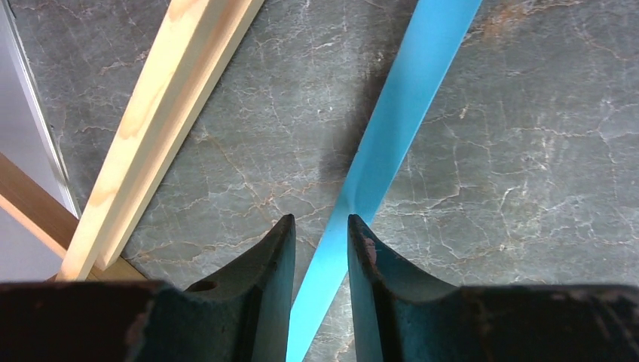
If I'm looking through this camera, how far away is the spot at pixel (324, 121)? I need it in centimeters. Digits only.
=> 16.3
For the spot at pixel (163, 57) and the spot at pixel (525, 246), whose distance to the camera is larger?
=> spot at pixel (525, 246)
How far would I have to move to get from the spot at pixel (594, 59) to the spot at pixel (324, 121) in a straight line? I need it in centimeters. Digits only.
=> 11.1
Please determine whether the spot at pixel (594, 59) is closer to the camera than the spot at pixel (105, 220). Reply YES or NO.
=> YES
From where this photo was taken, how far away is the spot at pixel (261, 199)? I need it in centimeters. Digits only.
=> 19.3
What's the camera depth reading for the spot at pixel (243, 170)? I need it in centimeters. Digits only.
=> 18.9
